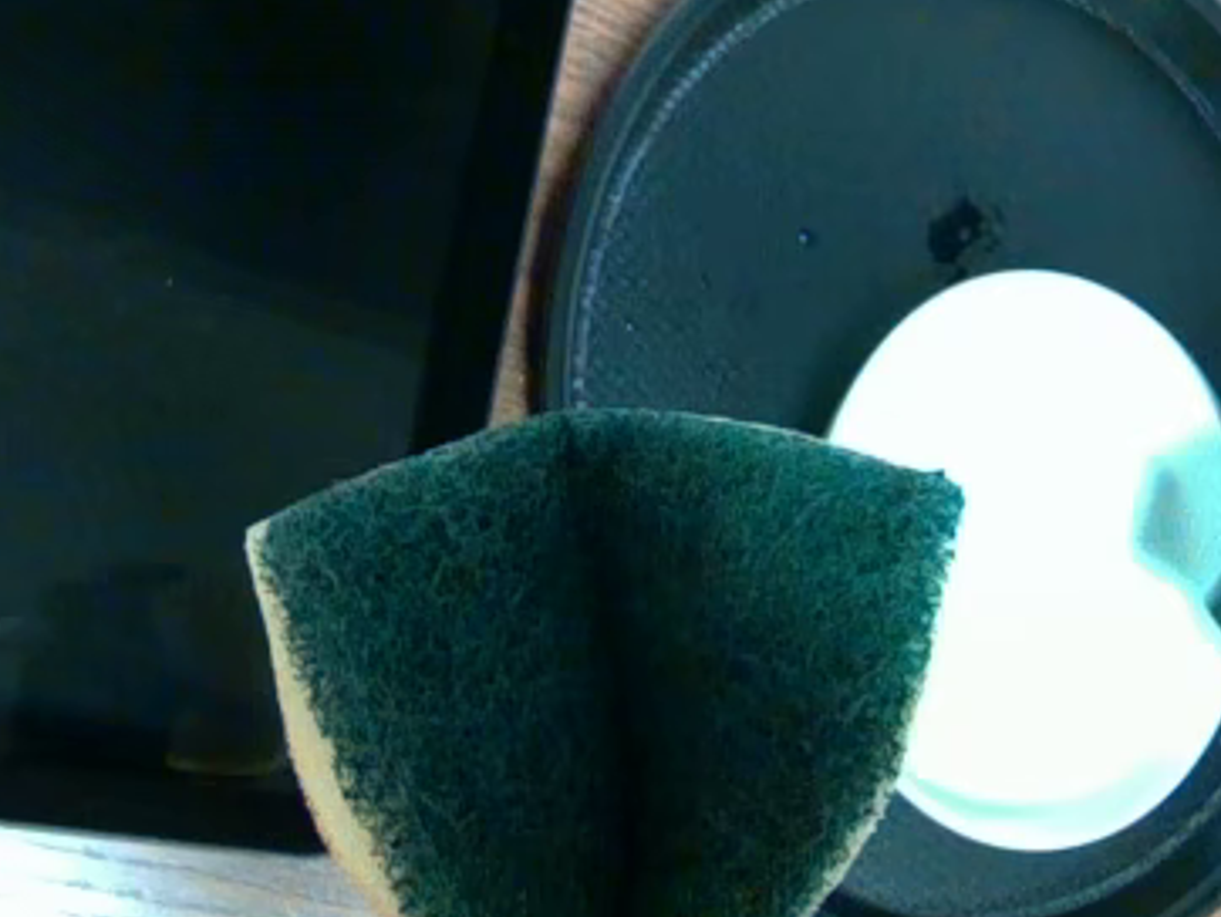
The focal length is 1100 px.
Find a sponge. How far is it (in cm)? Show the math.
Pixel: (605, 608)
Endpoints: (275, 650), (892, 779)
Size in pixels = √((892 − 275)² + (779 − 650)²) = 630 px
Real size ≈ 4.8 cm
Depth = focal length × real size / size in pixels = 1100 × 4.8 / 630 = 8.4 cm
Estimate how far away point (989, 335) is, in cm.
37.3
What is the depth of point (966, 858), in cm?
36.8
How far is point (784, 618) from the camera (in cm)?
8.6
